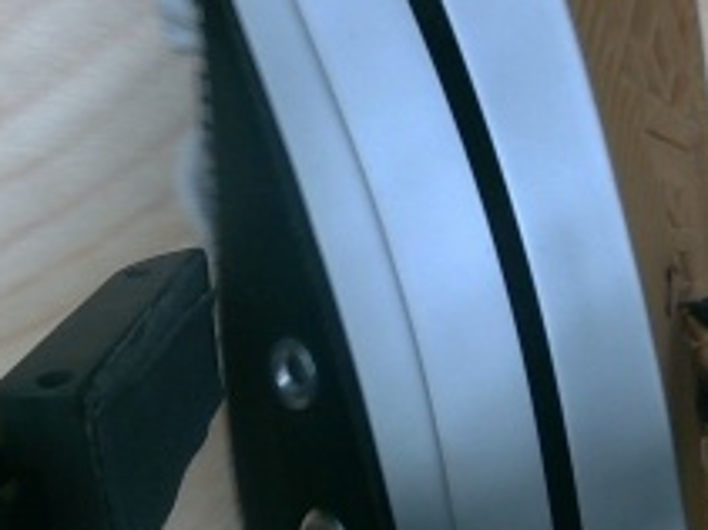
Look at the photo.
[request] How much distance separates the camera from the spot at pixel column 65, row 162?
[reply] approx. 0.134 m
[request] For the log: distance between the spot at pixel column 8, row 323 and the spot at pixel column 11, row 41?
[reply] approx. 0.049 m
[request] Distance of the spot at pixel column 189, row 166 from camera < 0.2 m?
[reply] yes
